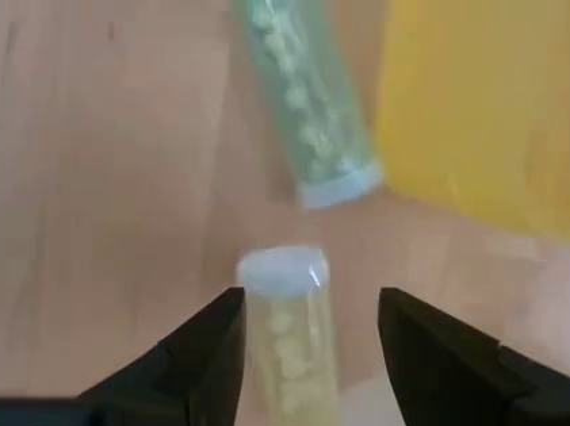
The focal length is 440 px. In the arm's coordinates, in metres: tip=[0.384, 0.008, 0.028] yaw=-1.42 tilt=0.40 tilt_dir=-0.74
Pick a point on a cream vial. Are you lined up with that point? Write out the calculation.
Cream vial: pixel (290, 337)
Spot straight below the gripper: (274, 295)
Error right in the image ≈ 0.006 m
Error up in the image ≈ -0.014 m
Image right, in the arm's axes = (cos(yaw), sin(yaw)) = (cos(-1.42), sin(-1.42)) = (0.150, -0.989)
Image up, in the arm's axes = (-sin(yaw), cos(yaw)) = (0.989, 0.150)
Move = error right × image right + error up × image up = 0.006 × (0.150, -0.989) + (-0.014) × (0.989, 0.150) = (-0.013, -0.008) m
Target = tip + move = (0.384, 0.008) + (-0.013, -0.008) = (0.371, 0.000) m
Distance to move = √((-0.013)² + (-0.008)²) = 0.015 m
Lined up (within 0.02 m)? 0.015 < 0.02, so yes
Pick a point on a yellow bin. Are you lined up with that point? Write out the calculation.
Yellow bin: pixel (535, 110)
Spot straight below the gripper: (274, 295)
Error right in the image ≈ 0.108 m
Error up in the image ≈ 0.064 m
Image right, in the arm's axes = (cos(yaw), sin(yaw)) = (cos(-1.42), sin(-1.42)) = (0.150, -0.989)
Image up, in the arm's axes = (-sin(yaw), cos(yaw)) = (0.989, 0.150)
Move = error right × image right + error up × image up = 0.108 × (0.150, -0.989) + 0.064 × (0.989, 0.150) = (0.079, -0.097) m
Target = tip + move = (0.384, 0.008) + (0.079, -0.097) = (0.463, -0.089) m
Distance to move = √(0.079² + (-0.097)²) = 0.125 m
Lined up (within 0.02 m)? 0.125 ≥ 0.02, so no
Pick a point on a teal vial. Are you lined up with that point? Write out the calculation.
Teal vial: pixel (305, 100)
Spot straight below the gripper: (274, 295)
Error right in the image ≈ 0.008 m
Error up in the image ≈ 0.057 m
Image right, in the arm's axes = (cos(yaw), sin(yaw)) = (cos(-1.42), sin(-1.42)) = (0.150, -0.989)
Image up, in the arm's axes = (-sin(yaw), cos(yaw)) = (0.989, 0.150)
Move = error right × image right + error up × image up = 0.008 × (0.150, -0.989) + 0.057 × (0.989, 0.150) = (0.058, 0.001) m
Target = tip + move = (0.384, 0.008) + (0.058, 0.001) = (0.442, 0.009) m
Distance to move = √(0.058² + 0.001²) = 0.058 m
Lined up (within 0.02 m)? 0.058 ≥ 0.02, so no
